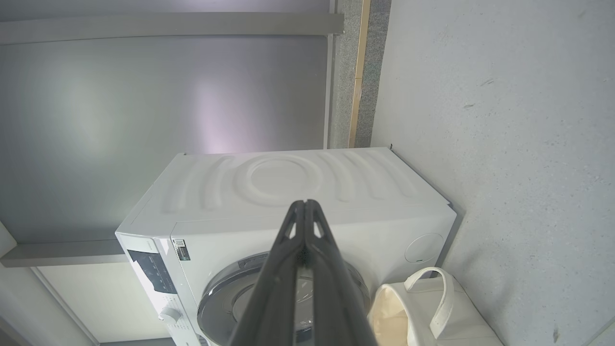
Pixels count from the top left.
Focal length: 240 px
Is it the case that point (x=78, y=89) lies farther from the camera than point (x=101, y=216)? No.
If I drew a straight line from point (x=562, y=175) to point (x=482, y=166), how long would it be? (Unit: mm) 168
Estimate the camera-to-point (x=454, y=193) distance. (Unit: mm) 635
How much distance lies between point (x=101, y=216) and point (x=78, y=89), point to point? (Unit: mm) 773
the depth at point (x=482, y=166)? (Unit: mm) 545
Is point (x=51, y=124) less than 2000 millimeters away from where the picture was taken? Yes.
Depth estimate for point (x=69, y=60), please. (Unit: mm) 1080
